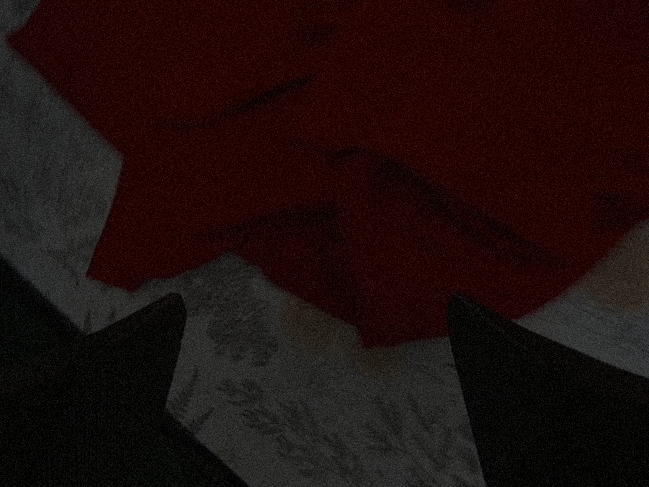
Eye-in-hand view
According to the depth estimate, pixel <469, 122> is 22.2 centimeters from the camera.
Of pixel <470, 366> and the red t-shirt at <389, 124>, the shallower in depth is pixel <470, 366>.
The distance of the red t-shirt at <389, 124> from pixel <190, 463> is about 24.2 centimeters.
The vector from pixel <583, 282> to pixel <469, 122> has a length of 10.8 centimeters.
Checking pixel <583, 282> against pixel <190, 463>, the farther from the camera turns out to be pixel <190, 463>.
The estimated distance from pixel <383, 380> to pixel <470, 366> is 14.8 centimeters.
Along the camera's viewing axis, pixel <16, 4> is 33.8 centimeters out.
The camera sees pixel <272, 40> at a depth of 27.9 centimeters.
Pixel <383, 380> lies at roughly 26.8 centimeters from the camera.
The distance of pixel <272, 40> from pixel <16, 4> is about 21.5 centimeters.
